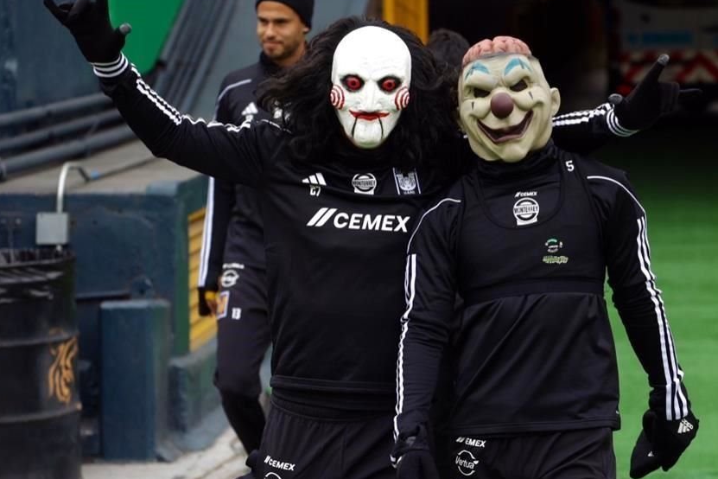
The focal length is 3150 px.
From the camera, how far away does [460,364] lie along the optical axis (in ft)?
26.6

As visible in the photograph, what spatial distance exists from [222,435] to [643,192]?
1314 cm

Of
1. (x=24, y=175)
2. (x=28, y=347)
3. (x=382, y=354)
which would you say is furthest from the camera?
(x=24, y=175)

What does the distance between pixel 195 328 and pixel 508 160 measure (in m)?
7.83

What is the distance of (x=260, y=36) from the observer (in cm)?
1232

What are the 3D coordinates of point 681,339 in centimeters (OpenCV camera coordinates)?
(186, 58, 1815)

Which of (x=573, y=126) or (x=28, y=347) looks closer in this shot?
(x=573, y=126)

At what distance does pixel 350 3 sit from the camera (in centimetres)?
2132

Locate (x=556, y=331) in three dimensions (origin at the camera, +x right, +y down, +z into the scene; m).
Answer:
(0.50, 0.23, 7.95)

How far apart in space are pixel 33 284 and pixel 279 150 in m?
4.61

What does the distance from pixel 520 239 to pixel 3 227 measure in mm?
6642

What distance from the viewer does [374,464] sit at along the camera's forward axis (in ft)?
26.4

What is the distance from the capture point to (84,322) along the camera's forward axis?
14.5m

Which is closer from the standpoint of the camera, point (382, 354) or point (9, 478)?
point (382, 354)

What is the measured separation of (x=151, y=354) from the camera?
1420cm

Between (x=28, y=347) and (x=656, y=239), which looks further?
(x=656, y=239)

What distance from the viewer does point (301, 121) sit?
8494 millimetres

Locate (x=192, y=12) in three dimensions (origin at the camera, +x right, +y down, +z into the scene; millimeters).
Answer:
(-1156, -1572, 21836)

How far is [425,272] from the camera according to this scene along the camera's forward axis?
796 cm

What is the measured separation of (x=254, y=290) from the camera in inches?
474

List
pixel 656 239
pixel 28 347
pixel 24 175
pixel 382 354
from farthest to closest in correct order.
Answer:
1. pixel 656 239
2. pixel 24 175
3. pixel 28 347
4. pixel 382 354

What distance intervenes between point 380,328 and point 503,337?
355 millimetres

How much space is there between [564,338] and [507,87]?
76 cm
